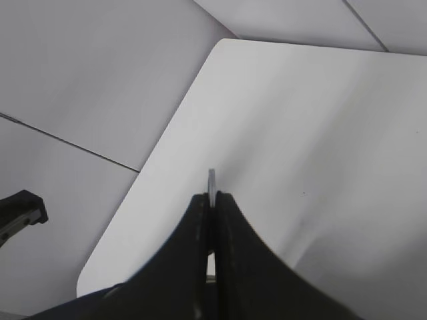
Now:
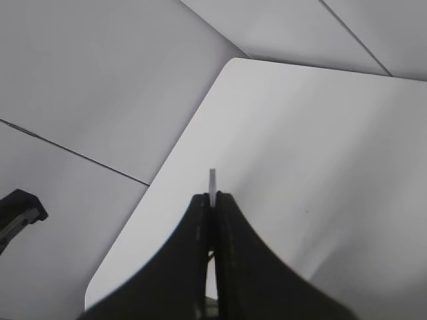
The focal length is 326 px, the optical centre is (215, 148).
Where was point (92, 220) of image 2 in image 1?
[81, 209]
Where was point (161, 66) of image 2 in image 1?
[147, 48]
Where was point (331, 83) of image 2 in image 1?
[325, 61]
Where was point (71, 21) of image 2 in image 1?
[50, 0]
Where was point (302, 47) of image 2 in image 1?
[295, 24]
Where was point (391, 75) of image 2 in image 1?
[388, 50]
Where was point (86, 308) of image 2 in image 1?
[78, 298]
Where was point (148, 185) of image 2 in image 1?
[138, 171]
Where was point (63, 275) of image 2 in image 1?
[53, 266]
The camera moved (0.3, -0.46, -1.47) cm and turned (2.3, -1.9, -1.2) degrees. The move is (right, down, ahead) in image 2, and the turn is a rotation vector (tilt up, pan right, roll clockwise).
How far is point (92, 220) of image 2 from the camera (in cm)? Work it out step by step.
In image 1: (81, 209)
Lens distortion: small
With the camera's turn undone = (81, 209) rotated by (-2.3, 1.9, 1.2) degrees = (91, 219)
Shift in x = 91 − 92 = -1 px, too small to triangulate
Depth ≈ 72.4 cm
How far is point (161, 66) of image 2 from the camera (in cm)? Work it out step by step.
In image 1: (147, 48)
Lens distortion: small
With the camera's turn undone = (147, 48) rotated by (-2.3, 1.9, 1.2) degrees = (161, 61)
Shift in y = 61 − 66 = -5 px, too small to triangulate
Depth ≈ 69.6 cm
